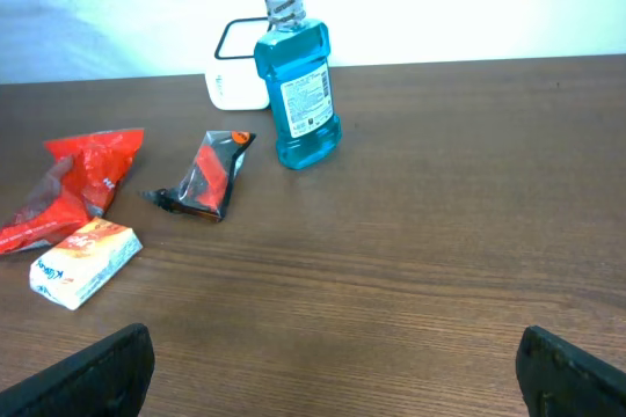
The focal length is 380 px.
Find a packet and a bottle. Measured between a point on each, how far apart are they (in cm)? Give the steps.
Packet: at (72, 195), depth ~ 36.1 cm
Bottle: at (293, 48), depth ~ 33.1 cm
Offset in the image plane ~ 25.3 cm
Depth offset = 36.1 - 33.1 = 3.0 cm
Distance = sqrt(offset in the image plane**2 + depth offset**2) = sqrt(25.3**2 + 3.0**2) = 25.5 cm
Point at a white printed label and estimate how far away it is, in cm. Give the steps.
Position in the image: (306, 92)
Edge pixels: (303, 75), (315, 128)
Size in the image = sqrt((315 - 303)**2 + (128 - 75)**2) = 54 px
Real size ~ 5.5 cm
Distance from the camera = focal length * real size / size in the image = 380 * 5.5 / 54 = 38.7 cm
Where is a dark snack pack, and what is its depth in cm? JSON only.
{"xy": [198, 198], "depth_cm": 35.4}
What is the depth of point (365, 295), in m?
0.276
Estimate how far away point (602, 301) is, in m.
0.249
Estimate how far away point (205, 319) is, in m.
0.278
